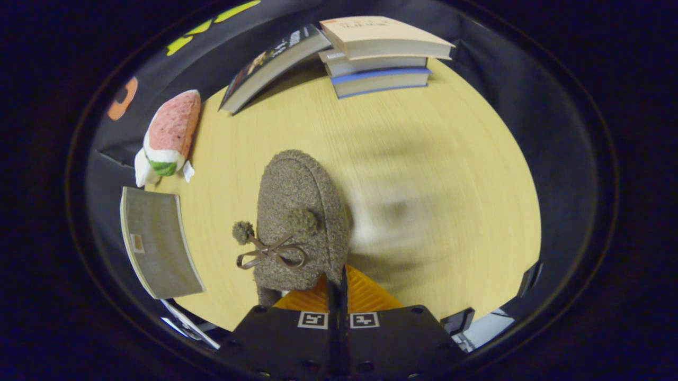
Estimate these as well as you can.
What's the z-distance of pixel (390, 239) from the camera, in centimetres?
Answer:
18.0 cm from the camera.
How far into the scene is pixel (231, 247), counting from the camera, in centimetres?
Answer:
21.9 cm.
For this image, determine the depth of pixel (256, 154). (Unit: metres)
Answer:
Depth: 0.242 m.
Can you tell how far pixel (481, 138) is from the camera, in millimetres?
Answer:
Estimated at 180 mm.
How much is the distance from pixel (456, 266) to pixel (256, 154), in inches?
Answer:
Roughly 13.3 in in a straight line.
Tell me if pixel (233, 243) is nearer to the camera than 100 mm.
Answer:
No
